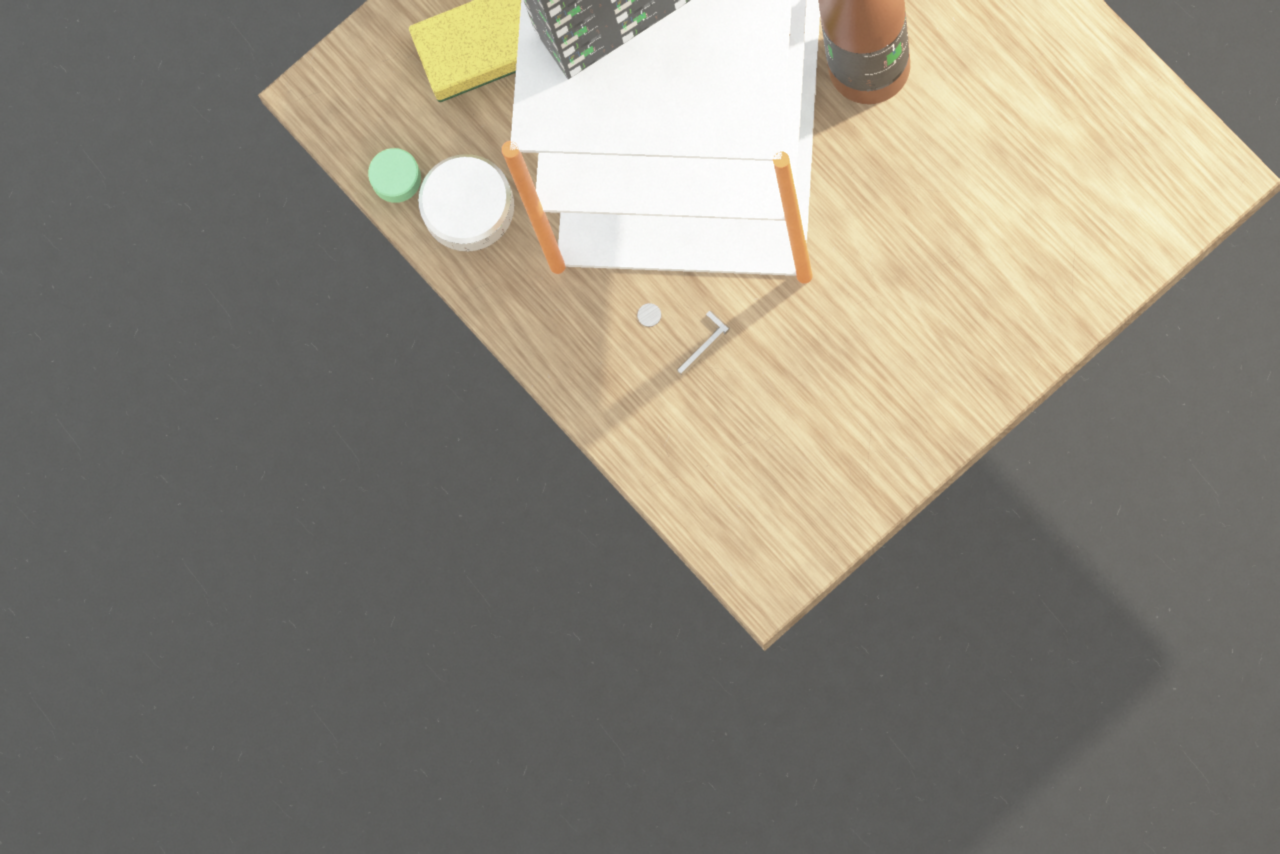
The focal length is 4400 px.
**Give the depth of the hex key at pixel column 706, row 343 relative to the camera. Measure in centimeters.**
Estimated at 399 centimetres.

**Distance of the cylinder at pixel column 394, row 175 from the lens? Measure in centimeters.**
Roughly 404 centimetres.

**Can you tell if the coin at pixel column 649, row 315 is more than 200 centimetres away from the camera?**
yes

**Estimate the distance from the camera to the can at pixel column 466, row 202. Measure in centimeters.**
I'd estimate 402 centimetres.

